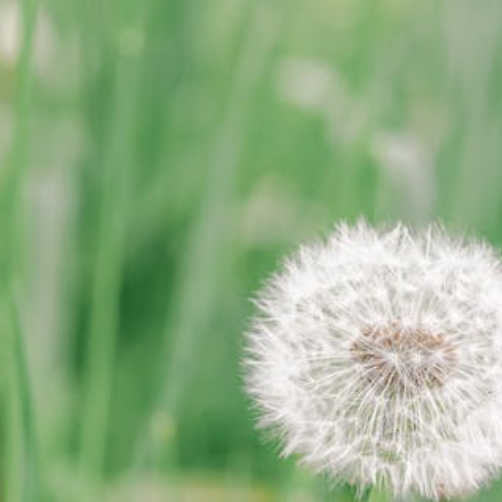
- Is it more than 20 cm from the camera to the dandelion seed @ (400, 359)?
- yep
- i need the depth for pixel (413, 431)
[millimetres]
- About 247 mm from the camera.
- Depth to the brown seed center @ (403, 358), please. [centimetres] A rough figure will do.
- Maybe 25 cm.
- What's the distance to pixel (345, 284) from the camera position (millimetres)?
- Close to 269 mm.
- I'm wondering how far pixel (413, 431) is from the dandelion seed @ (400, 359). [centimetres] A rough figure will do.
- It comes to 1 cm.
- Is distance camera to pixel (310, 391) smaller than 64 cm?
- yep
